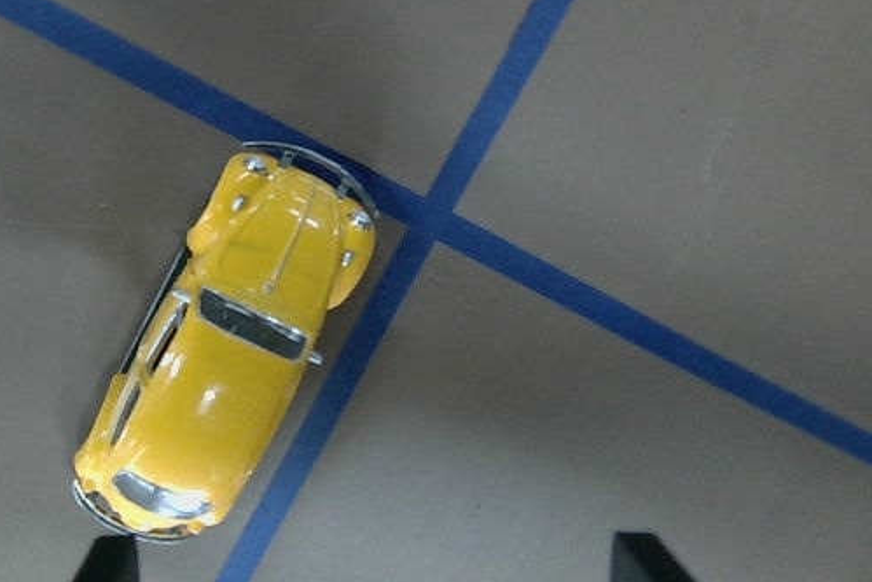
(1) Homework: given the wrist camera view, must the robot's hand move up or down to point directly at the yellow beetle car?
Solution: Up
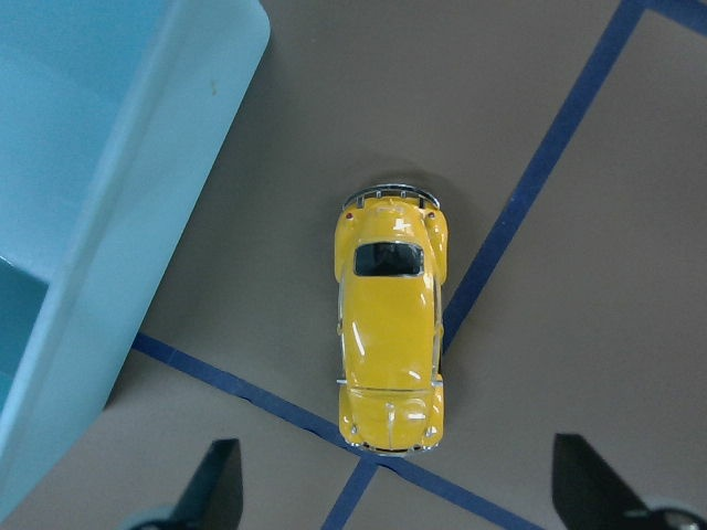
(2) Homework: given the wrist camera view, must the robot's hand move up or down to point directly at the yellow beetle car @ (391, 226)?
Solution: Up
